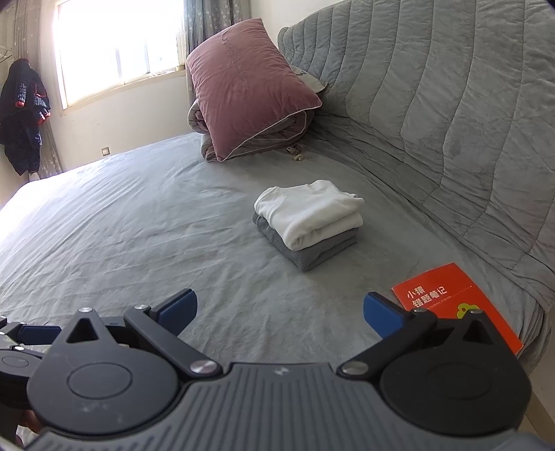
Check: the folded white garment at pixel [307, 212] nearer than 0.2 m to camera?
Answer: No.
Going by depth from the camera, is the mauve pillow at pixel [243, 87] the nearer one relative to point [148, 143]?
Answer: Yes.
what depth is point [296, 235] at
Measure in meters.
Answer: ~0.438 m.
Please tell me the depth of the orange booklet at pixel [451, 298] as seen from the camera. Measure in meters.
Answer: ~0.350 m.
